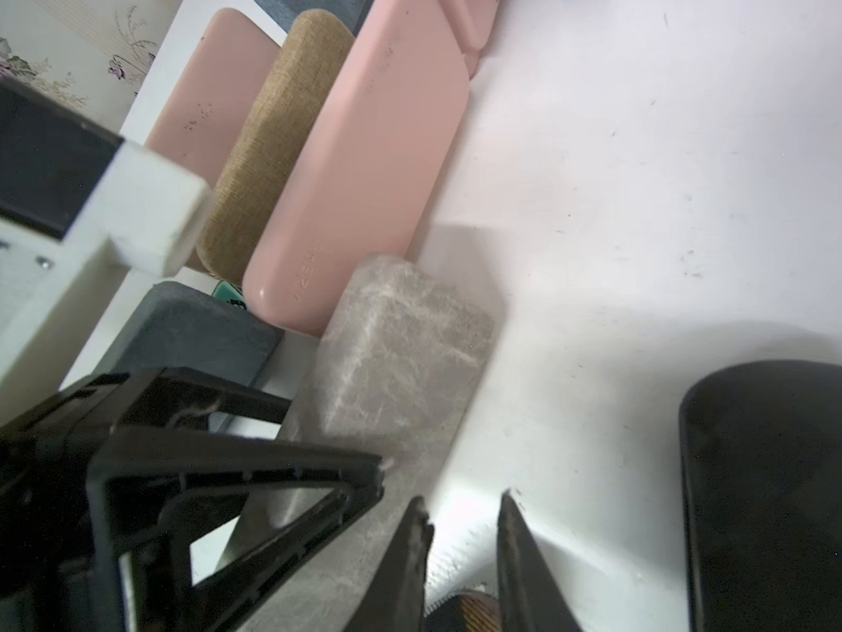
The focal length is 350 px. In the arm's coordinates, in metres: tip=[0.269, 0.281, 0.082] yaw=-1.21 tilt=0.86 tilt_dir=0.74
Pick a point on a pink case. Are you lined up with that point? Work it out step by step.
Pink case: pixel (362, 180)
Going straight down, the gripper lands at: (516, 485)
Offset right in the image ≈ -0.055 m
Offset up in the image ≈ 0.127 m
Image right, in the arm's axes = (cos(yaw), sin(yaw)) = (cos(-1.21), sin(-1.21)) = (0.353, -0.936)
Image up, in the arm's axes = (-sin(yaw), cos(yaw)) = (0.936, 0.353)
Move = offset right × image right + offset up × image up = -0.055 × (0.353, -0.936) + 0.127 × (0.936, 0.353) = (0.099, 0.096) m
New position = tip + move = (0.269, 0.281) + (0.099, 0.096) = (0.368, 0.377) m
Length of the move = √(0.099² + 0.096²) = 0.138 m
Lined up (within 0.02 m)? 0.138 ≥ 0.02, so no
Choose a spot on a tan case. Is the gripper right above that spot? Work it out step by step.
Tan case: pixel (274, 147)
Going straight down, the gripper lands at: (516, 485)
Offset right in the image ≈ -0.114 m
Offset up in the image ≈ 0.162 m
Image right, in the arm's axes = (cos(yaw), sin(yaw)) = (cos(-1.21), sin(-1.21)) = (0.353, -0.936)
Image up, in the arm's axes = (-sin(yaw), cos(yaw)) = (0.936, 0.353)
Move = offset right × image right + offset up × image up = -0.114 × (0.353, -0.936) + 0.162 × (0.936, 0.353) = (0.111, 0.164) m
New position = tip + move = (0.269, 0.281) + (0.111, 0.164) = (0.380, 0.445) m
Length of the move = √(0.111² + 0.164²) = 0.198 m
Lined up (within 0.02 m)? 0.198 ≥ 0.02, so no
